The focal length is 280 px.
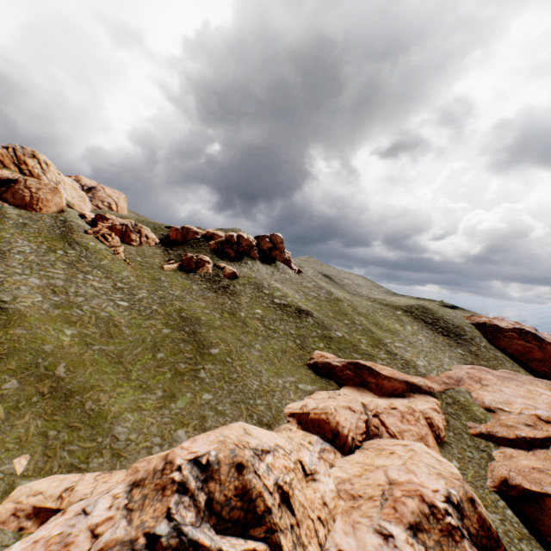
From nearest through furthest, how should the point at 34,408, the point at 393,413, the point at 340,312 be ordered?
the point at 34,408 < the point at 393,413 < the point at 340,312

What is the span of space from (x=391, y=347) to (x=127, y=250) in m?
52.2

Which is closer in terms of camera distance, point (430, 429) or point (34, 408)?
point (34, 408)

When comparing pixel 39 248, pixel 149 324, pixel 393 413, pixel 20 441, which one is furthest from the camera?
pixel 39 248

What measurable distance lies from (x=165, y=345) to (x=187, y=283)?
736 inches

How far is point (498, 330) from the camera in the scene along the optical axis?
6341 cm

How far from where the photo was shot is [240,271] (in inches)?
2270

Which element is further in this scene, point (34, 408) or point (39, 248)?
point (39, 248)

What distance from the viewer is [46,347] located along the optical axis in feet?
85.0

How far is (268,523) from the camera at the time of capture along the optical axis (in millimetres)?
14719

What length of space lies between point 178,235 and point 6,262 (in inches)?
1340

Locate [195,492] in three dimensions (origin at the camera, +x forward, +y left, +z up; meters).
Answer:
(14.94, 4.36, -11.79)

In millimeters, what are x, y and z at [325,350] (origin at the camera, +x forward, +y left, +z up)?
(43031, -7867, -11766)

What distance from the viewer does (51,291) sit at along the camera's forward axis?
33.3 m

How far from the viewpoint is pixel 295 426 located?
26797 millimetres

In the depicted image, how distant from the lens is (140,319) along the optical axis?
36.3 m

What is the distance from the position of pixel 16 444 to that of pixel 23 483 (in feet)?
9.71

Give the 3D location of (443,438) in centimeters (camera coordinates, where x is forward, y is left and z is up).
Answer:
(3159, -1930, -1871)

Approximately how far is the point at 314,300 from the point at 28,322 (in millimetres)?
46039

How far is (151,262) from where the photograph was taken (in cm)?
5316

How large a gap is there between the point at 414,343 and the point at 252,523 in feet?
158

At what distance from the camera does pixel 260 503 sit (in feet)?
50.1

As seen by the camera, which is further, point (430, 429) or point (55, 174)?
point (55, 174)
